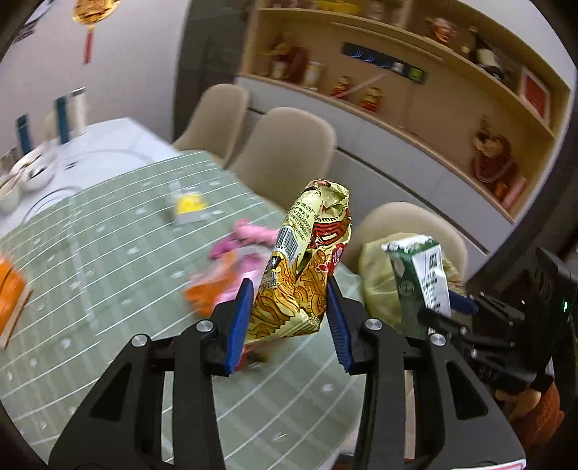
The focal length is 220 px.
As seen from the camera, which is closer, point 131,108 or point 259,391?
point 259,391

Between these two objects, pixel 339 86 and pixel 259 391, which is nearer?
pixel 259 391

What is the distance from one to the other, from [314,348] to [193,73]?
189.4 centimetres

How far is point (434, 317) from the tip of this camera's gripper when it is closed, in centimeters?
13.9

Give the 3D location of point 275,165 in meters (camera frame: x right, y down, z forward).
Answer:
(-0.053, -0.298, 0.983)

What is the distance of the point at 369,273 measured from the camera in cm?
40.2

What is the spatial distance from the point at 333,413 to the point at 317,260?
10.57 inches

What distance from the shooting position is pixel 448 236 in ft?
1.564

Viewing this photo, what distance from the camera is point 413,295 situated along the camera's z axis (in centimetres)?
17.8

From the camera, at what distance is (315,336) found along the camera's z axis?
31.9 cm

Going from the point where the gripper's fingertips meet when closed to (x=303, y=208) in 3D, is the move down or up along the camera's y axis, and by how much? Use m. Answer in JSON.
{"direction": "up", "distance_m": 0.049}

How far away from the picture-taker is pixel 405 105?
90.5 centimetres

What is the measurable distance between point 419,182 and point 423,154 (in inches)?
4.98

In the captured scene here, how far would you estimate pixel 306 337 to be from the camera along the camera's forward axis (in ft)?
1.032

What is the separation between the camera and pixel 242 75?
3.560 feet

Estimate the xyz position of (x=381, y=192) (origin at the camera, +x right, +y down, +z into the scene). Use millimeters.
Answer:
(438, -180, 950)

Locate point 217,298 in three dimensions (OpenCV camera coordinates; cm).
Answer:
(-9.0, 8.7, 27.0)

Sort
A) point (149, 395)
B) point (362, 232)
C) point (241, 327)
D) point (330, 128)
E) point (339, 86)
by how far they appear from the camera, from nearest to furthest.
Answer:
point (149, 395)
point (241, 327)
point (362, 232)
point (330, 128)
point (339, 86)

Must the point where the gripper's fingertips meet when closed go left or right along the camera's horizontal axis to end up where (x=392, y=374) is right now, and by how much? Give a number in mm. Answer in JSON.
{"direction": "right", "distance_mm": 30}

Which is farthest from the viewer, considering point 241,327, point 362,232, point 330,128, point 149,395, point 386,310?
point 330,128

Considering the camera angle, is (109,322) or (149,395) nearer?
(149,395)

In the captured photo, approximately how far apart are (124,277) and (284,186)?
0.808 m

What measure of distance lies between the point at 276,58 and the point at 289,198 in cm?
91.8

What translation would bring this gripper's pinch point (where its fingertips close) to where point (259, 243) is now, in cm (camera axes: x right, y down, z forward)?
(-5.4, -1.0, 29.6)

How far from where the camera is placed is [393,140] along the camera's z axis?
2.663 feet

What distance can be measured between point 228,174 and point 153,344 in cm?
56.3

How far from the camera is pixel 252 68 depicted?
1.103 meters
